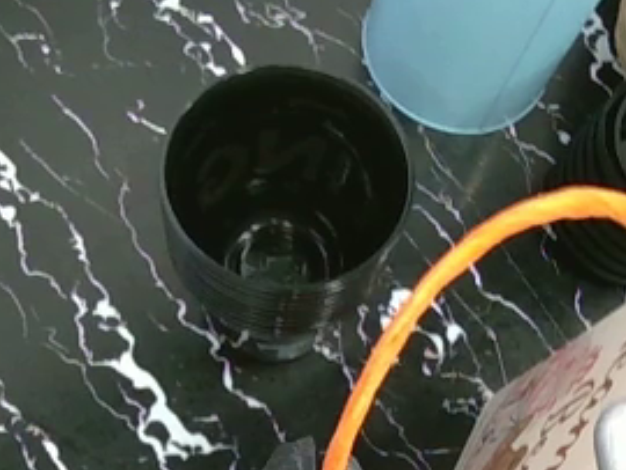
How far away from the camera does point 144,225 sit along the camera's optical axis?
17.96 inches

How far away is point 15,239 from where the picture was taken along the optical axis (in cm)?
44.6

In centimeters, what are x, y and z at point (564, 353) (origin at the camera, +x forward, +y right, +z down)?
(34.6, 9.8, 4.6)

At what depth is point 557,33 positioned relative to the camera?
1.385 ft

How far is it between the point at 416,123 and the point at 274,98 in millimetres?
163

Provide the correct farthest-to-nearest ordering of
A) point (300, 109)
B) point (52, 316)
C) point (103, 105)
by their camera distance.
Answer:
point (103, 105) → point (52, 316) → point (300, 109)

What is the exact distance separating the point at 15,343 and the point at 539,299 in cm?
26.0

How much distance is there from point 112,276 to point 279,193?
0.103m

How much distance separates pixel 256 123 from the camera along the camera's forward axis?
0.359 m

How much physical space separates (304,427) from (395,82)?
18.7 cm

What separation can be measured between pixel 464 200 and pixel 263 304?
0.195m

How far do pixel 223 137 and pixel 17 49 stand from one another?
18.6 cm

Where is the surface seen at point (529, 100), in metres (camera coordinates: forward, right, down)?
(0.486, 0.114, -0.069)

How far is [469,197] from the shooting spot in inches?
18.94

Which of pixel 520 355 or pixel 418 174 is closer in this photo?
pixel 520 355

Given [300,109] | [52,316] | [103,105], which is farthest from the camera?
[103,105]

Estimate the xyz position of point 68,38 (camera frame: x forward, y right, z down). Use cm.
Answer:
(49.3, -12.8, -10.1)

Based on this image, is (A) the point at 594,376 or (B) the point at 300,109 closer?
(A) the point at 594,376

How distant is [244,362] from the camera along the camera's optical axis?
434mm

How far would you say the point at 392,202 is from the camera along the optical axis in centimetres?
33.5

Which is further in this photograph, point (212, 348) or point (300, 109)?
point (212, 348)

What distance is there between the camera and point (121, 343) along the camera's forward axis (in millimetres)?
431

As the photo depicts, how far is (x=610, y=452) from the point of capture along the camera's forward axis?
0.457 ft
